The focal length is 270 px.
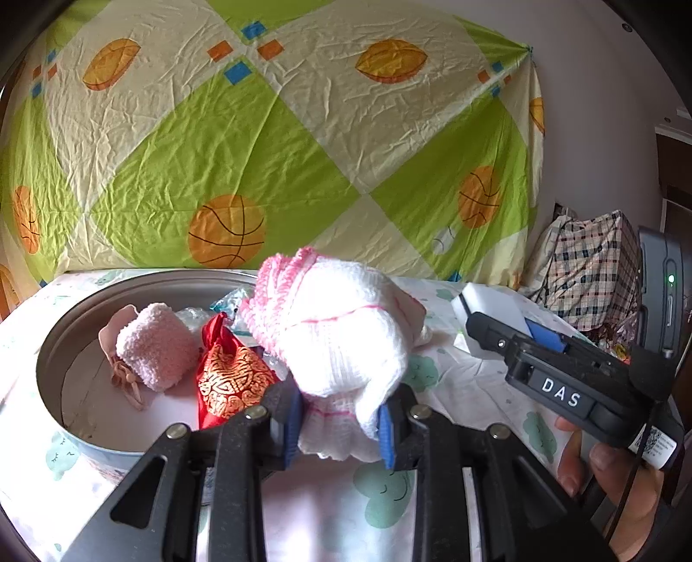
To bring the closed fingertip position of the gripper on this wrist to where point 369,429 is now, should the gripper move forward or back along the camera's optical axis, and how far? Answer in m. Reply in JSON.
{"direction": "back", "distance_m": 0.037}

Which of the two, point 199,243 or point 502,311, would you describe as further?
point 199,243

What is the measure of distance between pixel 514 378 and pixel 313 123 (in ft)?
1.484

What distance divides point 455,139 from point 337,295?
54.1 cm

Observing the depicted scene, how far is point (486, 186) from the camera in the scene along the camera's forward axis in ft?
1.718

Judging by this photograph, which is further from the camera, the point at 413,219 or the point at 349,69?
the point at 413,219

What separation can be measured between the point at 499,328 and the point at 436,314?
0.293m

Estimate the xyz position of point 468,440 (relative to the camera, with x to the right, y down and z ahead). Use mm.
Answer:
(42, 47, 69)

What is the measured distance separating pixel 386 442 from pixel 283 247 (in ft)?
1.490

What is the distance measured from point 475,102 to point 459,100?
0.047 meters

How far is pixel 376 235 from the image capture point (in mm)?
535

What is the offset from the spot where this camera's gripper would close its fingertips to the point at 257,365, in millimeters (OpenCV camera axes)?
(-63, 20, 64)

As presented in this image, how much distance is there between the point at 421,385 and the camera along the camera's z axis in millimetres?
259

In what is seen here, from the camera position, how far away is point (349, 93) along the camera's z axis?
1.207 ft

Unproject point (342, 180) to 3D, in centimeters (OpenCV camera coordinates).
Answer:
(0.8, -20.7, 44.5)

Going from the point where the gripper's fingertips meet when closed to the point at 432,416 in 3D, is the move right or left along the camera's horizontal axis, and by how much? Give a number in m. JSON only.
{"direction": "right", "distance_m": 0.031}

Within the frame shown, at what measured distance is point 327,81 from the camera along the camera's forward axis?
1.146 ft

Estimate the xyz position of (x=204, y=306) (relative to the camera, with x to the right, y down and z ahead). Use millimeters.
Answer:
(-181, 15, 325)

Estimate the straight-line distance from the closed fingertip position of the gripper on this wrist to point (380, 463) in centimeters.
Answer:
10.4

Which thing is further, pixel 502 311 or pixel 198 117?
pixel 198 117

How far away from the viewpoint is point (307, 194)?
44.1cm

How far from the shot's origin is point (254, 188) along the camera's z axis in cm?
40.8

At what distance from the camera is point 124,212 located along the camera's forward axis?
1.159 feet

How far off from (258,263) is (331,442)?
1.448 feet

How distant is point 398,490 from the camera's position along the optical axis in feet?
0.478

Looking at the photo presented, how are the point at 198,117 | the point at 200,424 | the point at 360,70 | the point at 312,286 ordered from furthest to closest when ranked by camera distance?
the point at 360,70 → the point at 198,117 → the point at 200,424 → the point at 312,286

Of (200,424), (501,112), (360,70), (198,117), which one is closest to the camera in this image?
(200,424)
